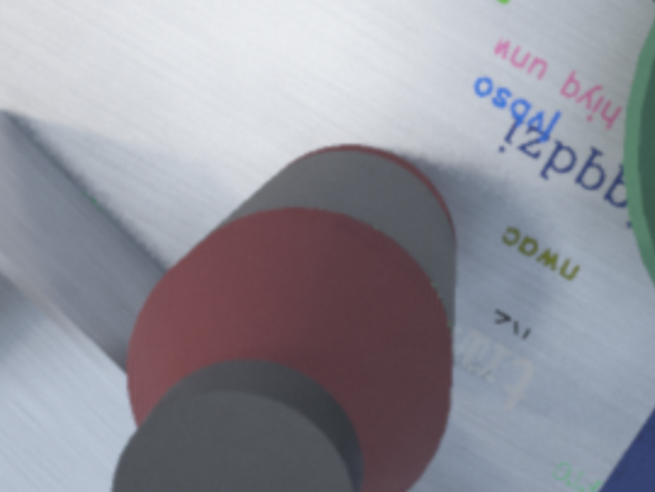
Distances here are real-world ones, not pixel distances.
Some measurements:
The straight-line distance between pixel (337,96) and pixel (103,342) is 85 mm.
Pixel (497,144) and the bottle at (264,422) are 160 mm apart.
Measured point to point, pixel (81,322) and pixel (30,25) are 85 mm apart.
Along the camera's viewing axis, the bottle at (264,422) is 140 mm out.
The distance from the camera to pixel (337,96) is 287 mm.
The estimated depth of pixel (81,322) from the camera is 246 mm.
